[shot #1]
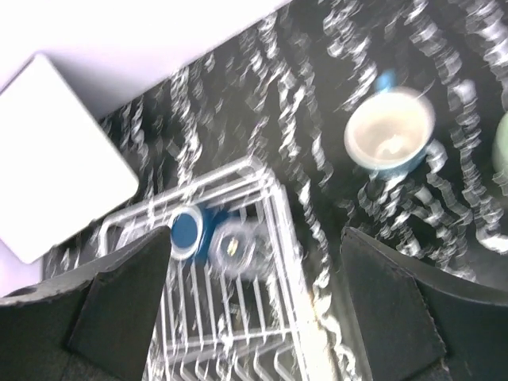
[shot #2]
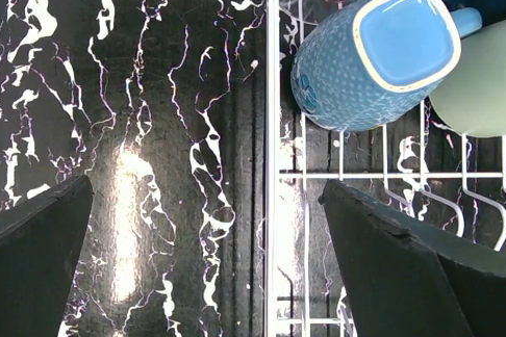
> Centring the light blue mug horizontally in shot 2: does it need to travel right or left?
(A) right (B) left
B
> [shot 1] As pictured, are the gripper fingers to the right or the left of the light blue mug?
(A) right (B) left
B
